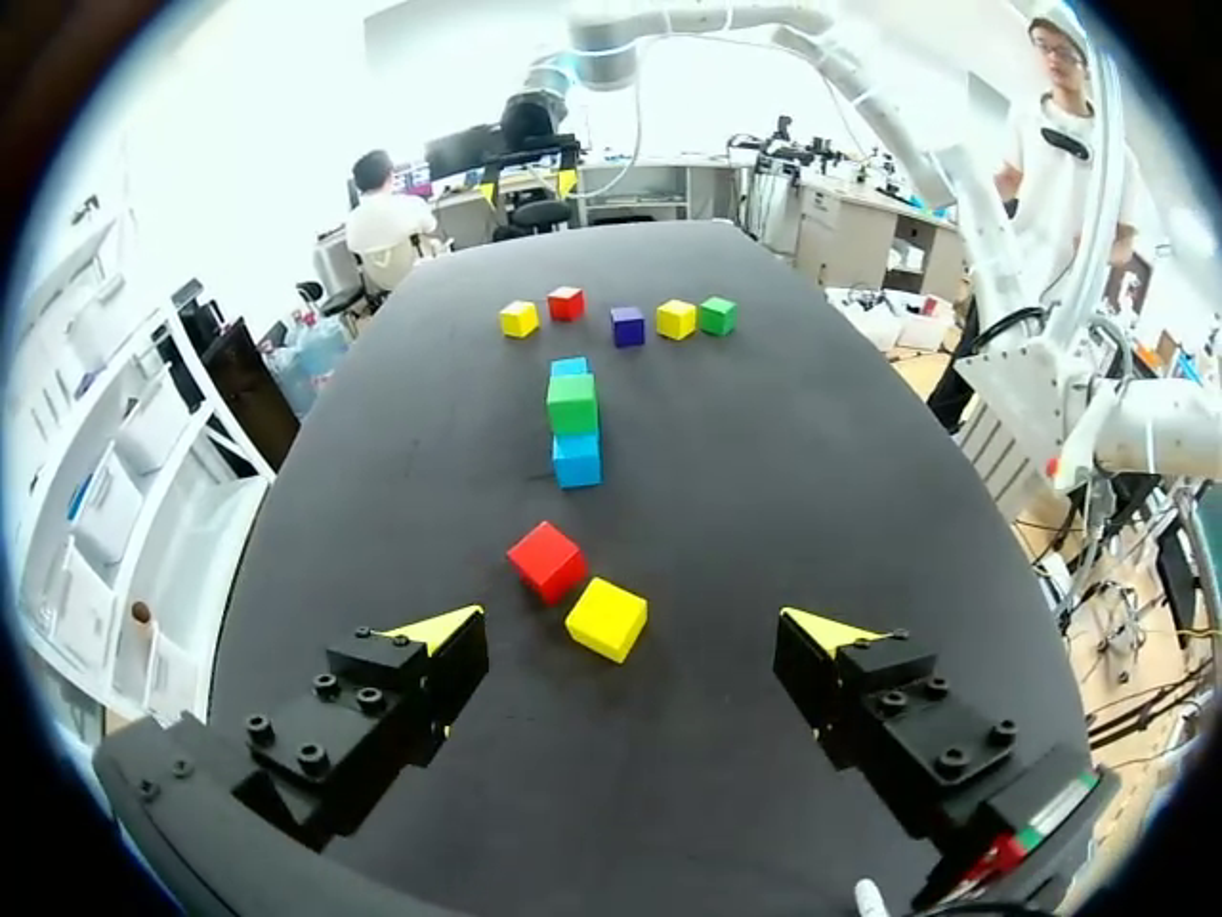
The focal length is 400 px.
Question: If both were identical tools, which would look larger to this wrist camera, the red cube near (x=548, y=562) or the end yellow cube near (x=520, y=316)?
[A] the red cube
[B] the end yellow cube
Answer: A

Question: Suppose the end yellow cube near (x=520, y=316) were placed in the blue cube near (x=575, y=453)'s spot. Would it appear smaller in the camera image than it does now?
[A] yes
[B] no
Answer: B

